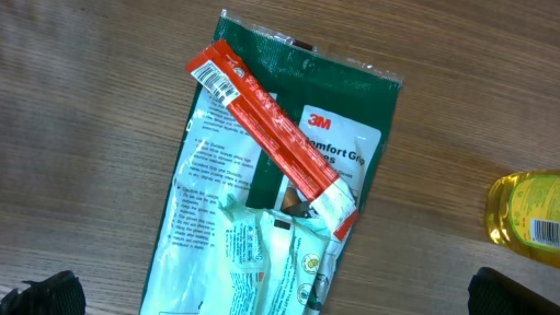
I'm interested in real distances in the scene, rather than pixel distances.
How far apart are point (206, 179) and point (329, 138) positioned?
89mm

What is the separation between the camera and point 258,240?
0.707 feet

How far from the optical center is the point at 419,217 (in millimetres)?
269

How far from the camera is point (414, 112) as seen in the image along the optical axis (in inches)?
10.69

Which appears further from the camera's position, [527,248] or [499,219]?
[499,219]

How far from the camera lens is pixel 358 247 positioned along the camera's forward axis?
26.3 cm

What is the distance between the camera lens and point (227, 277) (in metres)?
0.211

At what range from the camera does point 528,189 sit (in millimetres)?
240

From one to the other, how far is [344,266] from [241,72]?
6.18 inches

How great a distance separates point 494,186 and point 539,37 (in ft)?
0.423

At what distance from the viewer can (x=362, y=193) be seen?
0.846ft

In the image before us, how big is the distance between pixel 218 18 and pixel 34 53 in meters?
0.127

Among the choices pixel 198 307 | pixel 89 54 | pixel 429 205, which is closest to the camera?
pixel 198 307

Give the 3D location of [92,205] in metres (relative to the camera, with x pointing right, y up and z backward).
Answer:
(-0.128, -0.033, -0.244)

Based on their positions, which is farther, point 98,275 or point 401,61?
point 401,61

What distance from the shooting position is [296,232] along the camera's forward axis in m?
0.224

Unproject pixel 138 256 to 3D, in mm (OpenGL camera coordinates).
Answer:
(-98, -69, -246)

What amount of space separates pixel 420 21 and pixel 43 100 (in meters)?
0.280

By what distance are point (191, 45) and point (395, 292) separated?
0.236m

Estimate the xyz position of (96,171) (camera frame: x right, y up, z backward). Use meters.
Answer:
(-0.126, -0.009, -0.245)

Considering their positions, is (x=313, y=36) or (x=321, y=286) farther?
(x=313, y=36)

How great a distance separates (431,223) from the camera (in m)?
0.269

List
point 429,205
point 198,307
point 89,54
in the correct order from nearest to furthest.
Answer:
point 198,307 < point 89,54 < point 429,205
